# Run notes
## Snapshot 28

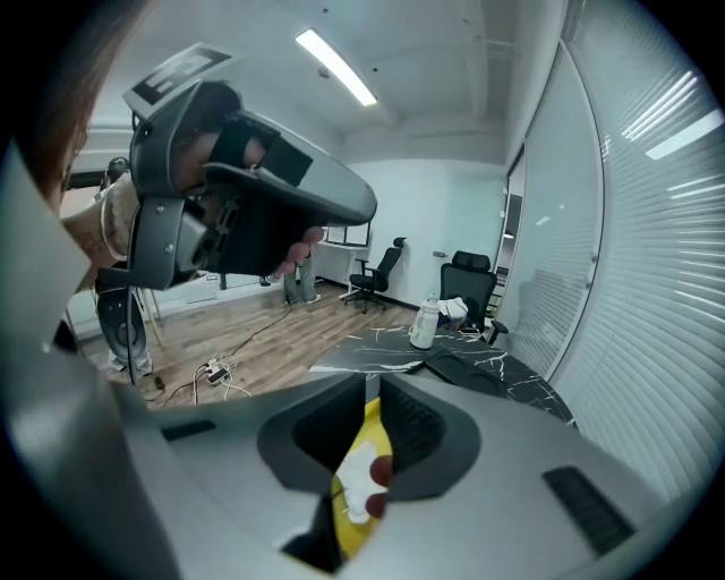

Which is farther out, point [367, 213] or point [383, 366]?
point [383, 366]
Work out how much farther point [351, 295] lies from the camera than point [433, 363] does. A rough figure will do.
about 269 cm
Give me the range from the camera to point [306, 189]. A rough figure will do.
about 8 cm
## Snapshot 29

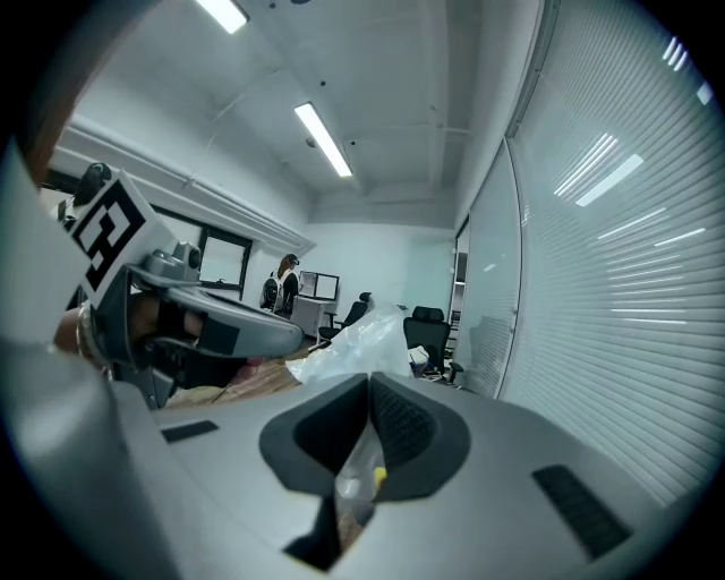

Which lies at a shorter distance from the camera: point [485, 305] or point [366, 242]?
point [485, 305]
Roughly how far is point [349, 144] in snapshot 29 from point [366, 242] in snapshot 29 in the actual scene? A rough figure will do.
about 175 cm
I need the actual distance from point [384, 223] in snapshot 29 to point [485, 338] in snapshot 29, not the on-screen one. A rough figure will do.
about 265 cm
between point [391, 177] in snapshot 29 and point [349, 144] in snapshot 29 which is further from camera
point [391, 177] in snapshot 29
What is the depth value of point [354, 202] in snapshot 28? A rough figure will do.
about 10 cm
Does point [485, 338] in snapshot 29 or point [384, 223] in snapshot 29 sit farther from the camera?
point [384, 223] in snapshot 29
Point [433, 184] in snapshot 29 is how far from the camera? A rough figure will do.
about 282 cm
